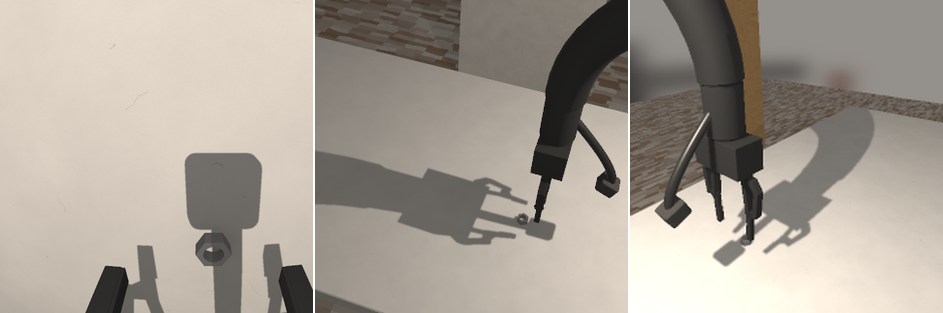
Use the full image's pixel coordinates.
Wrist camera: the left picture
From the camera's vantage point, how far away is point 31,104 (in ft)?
0.487

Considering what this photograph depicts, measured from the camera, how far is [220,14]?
0.117 m

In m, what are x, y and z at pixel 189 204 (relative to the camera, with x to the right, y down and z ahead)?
(0.019, 0.028, 0.158)

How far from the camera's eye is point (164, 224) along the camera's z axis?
16.6 centimetres

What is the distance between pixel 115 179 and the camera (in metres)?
0.158

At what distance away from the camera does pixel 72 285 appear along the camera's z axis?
202 mm

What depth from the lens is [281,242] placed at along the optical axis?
16.1 centimetres

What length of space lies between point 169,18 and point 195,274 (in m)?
0.160

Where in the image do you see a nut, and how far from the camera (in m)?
[213, 256], 0.165 m

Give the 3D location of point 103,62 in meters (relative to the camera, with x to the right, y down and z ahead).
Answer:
(-0.028, -0.047, 0.134)

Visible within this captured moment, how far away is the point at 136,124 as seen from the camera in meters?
0.144

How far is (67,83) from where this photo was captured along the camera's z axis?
0.141 metres
